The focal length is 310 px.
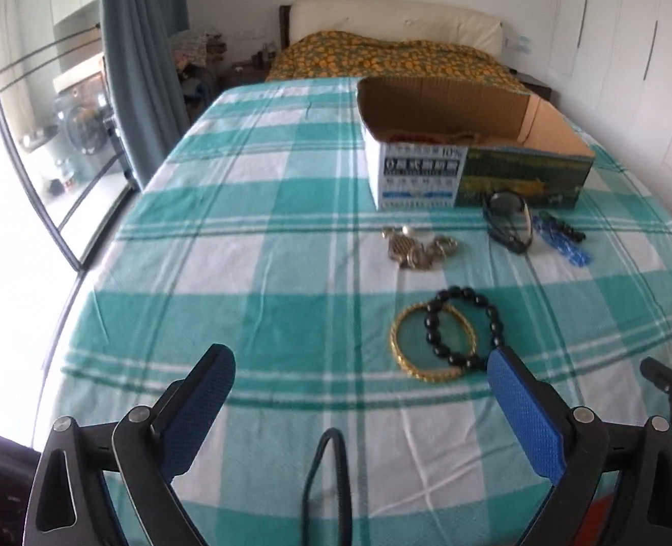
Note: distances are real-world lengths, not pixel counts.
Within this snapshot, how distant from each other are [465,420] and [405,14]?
97.86 inches

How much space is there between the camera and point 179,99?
154.8cm

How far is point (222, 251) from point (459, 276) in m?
0.225

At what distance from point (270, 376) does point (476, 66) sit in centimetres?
236.4

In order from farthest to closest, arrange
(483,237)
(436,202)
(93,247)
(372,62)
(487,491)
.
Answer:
(372,62) > (93,247) > (436,202) > (483,237) > (487,491)

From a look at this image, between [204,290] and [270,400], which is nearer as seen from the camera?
[270,400]

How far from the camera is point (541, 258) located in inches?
10.80

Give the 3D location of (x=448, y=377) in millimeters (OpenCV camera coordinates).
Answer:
(78, 74, 203)

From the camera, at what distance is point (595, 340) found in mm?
206

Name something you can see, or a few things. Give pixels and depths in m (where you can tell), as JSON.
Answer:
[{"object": "bed", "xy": [403, 58], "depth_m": 1.700}, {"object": "black cable", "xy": [324, 492]}, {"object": "black band", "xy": [507, 220]}, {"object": "gold bangle", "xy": [401, 347]}, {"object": "black bead bracelet", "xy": [492, 317]}, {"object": "cardboard box", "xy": [555, 126], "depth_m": 0.340}]

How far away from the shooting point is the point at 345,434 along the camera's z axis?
0.185 m

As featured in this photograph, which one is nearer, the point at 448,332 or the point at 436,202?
the point at 448,332

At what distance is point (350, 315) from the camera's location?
0.803ft

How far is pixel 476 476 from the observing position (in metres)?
0.156

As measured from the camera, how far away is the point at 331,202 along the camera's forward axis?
0.340m

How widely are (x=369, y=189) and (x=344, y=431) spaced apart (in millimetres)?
264

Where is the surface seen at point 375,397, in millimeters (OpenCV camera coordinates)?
(26, 85, 201)

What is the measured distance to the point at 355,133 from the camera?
0.454m
